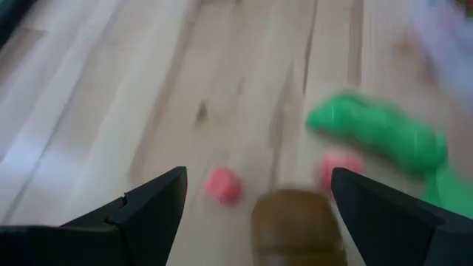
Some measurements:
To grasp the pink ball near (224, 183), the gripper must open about 3 cm.
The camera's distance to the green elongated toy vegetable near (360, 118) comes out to 18 cm.
